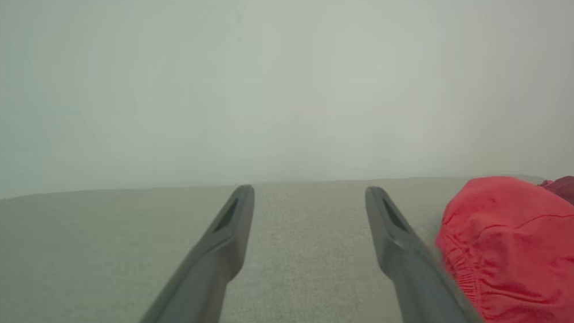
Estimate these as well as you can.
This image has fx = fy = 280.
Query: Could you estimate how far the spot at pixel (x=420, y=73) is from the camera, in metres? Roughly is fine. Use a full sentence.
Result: Relative to the camera, the spot at pixel (x=420, y=73) sits at a depth of 0.61 m.
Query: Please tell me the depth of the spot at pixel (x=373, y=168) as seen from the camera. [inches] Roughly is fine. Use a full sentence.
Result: In this image, the depth of the spot at pixel (x=373, y=168) is roughly 27 in.
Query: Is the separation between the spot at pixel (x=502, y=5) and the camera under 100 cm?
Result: yep
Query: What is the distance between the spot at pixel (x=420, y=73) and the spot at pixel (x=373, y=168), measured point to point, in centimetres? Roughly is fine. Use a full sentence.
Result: The spot at pixel (x=373, y=168) lies at a distance from the spot at pixel (x=420, y=73) of about 24 cm.
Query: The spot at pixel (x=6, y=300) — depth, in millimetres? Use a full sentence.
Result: Looking through the camera, the spot at pixel (x=6, y=300) is about 227 mm away.
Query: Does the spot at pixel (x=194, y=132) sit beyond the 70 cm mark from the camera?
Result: nope
